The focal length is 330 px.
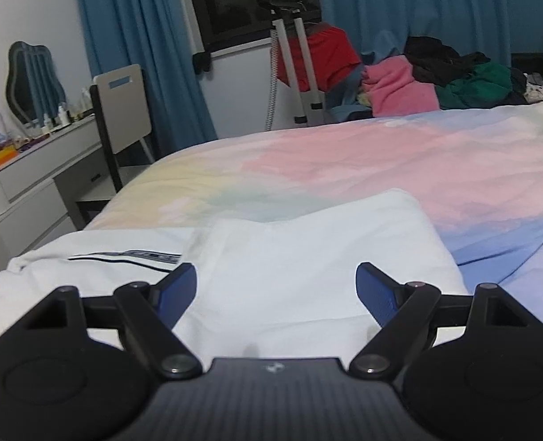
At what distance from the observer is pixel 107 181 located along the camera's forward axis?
5.694 ft

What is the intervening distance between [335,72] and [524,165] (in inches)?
43.54

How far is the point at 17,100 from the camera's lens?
1.314 metres

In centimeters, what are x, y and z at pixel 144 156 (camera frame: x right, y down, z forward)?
(-85.4, -41.6, 206.9)

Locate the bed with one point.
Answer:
(382,163)

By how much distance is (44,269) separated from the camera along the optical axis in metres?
0.393

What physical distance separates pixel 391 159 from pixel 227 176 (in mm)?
304

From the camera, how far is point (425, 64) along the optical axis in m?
1.280

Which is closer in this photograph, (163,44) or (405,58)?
(405,58)

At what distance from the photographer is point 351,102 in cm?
148.8

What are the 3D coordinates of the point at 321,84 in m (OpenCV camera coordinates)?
(0.226, -0.614, 1.394)

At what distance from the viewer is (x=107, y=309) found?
0.084 m

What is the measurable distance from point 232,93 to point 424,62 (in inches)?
44.87

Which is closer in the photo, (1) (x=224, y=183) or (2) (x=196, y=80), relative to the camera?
(1) (x=224, y=183)

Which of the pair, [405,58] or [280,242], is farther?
[405,58]

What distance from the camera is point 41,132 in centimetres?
149.8

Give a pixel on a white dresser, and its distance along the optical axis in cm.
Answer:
(18, 190), 104.7 cm

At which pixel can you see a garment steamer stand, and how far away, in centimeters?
(306, 57), 131.0 centimeters

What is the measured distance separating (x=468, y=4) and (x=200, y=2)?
5.256ft

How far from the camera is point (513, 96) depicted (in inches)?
38.54
